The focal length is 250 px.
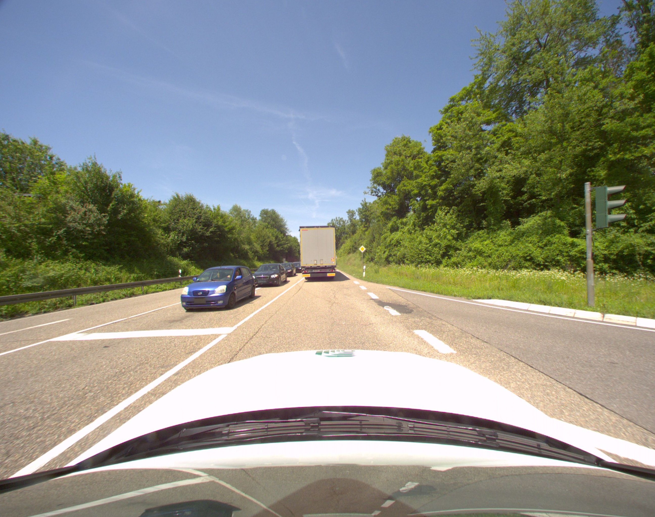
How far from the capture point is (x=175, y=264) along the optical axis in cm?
2186

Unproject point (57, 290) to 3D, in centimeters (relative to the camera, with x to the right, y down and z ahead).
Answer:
(-1303, 158, 1162)

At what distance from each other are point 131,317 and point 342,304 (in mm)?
6725

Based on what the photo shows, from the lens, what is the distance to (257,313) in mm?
7339

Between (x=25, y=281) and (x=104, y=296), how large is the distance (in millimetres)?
3083

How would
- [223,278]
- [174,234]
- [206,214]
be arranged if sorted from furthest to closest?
[206,214], [174,234], [223,278]

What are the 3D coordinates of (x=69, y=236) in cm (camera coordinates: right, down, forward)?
(-1613, -123, 1504)

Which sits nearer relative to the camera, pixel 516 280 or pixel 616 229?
pixel 516 280

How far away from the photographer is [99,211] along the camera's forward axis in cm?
1634

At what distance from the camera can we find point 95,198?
15.9m

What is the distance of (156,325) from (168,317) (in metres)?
0.91

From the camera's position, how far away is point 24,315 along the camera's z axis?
9705mm

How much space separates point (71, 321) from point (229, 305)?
176 inches

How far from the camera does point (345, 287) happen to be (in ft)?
46.2

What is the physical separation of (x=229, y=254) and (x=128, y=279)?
20023 millimetres

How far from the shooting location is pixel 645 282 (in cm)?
1060

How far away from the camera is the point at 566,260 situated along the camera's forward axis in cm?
1467

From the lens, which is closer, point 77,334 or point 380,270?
point 77,334

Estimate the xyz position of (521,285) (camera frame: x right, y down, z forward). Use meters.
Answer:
(8.69, 1.29, 11.22)

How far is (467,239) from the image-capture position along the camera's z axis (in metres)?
20.4

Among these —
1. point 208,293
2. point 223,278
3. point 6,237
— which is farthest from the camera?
point 6,237

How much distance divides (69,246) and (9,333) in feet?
39.0
